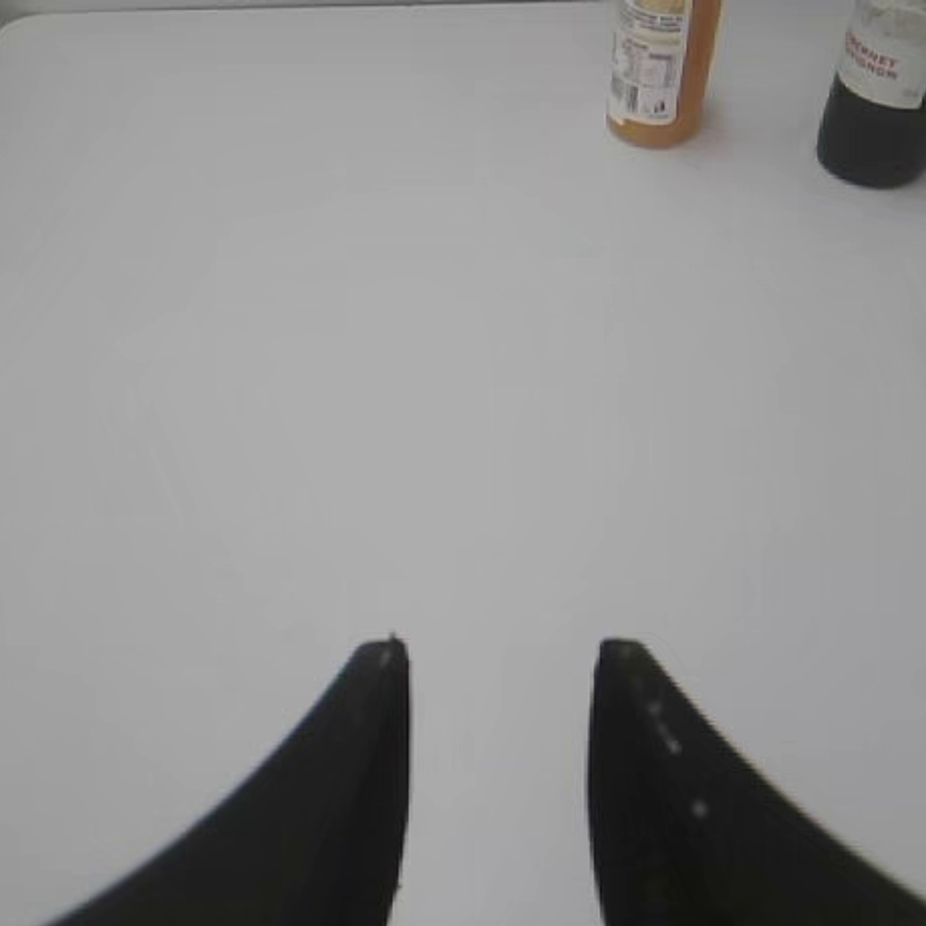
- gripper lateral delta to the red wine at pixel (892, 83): 7 inches right
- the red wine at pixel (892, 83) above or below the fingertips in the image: above
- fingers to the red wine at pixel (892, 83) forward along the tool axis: 16 inches
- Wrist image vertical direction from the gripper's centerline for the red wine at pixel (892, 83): up
